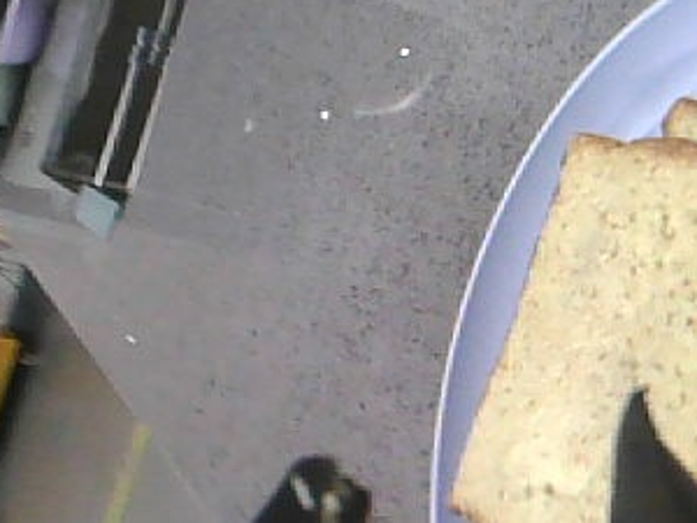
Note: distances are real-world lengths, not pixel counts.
[request] What distance is there between point (635, 87) and point (677, 387)?
[reply] About 0.124 metres, straight-line.
[request] What distance is there between point (24, 105) and point (556, 403)?
[reply] About 1.828 metres, straight-line.
[request] What distance is there between point (681, 261) and point (551, 96)?
[reply] About 0.184 metres, straight-line.
[request] Which is nearest the camera out of point (681, 261) and point (635, 87)?
[reply] Going with point (681, 261).
[request] Tell me the distance from the viewpoint to point (479, 101).
[reply] 0.453 metres or so.
